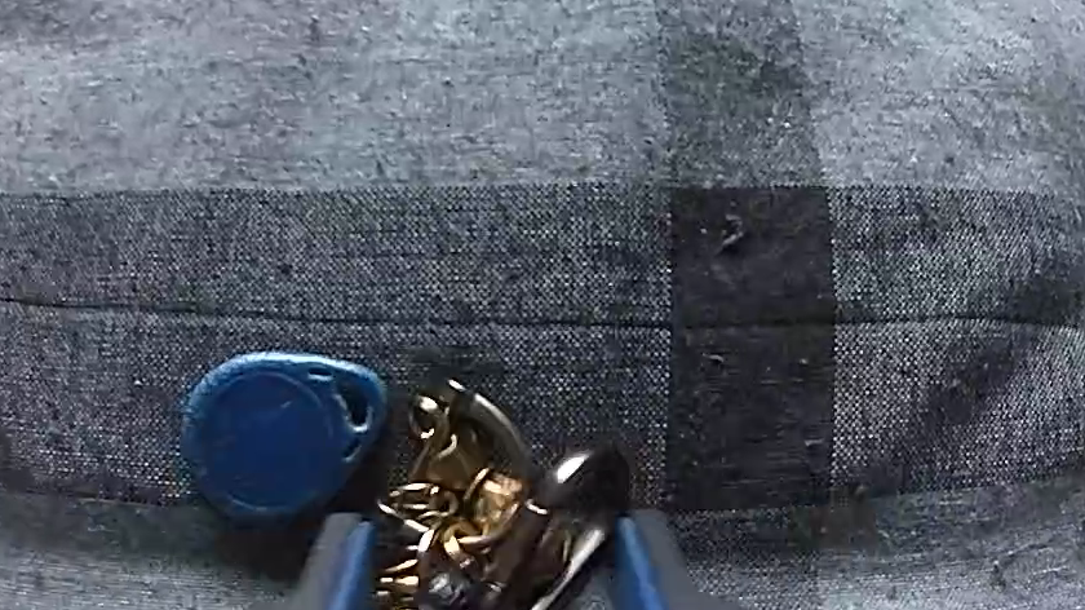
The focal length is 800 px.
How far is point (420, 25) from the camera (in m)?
0.14
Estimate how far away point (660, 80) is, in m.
0.13
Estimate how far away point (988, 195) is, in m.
0.12
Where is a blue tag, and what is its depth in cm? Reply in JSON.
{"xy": [278, 428], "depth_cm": 11.6}
